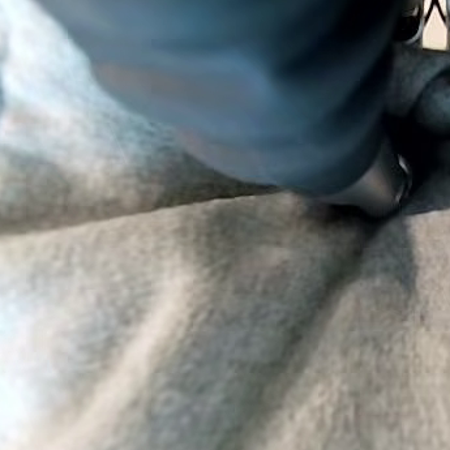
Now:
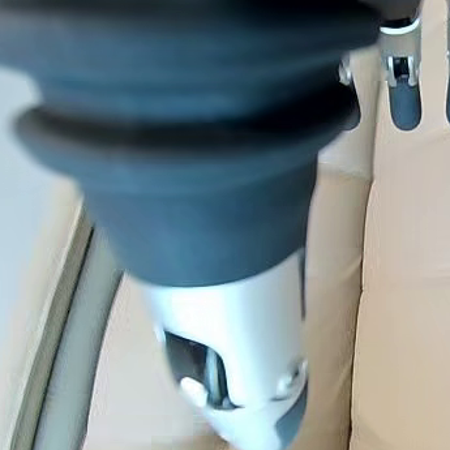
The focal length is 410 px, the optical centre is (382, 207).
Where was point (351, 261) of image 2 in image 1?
hidden
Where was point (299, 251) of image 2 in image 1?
on the gripper
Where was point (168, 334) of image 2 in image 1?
on the gripper
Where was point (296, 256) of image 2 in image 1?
on the gripper
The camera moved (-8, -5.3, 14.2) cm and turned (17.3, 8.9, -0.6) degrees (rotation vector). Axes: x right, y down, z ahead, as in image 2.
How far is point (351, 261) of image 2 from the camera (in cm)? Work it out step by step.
In image 1: hidden, so can't triangulate
Depth ≈ 64.6 cm
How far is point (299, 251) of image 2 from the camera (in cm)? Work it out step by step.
In image 1: it moves with the camera, so can't triangulate
Depth ≈ 8.0 cm
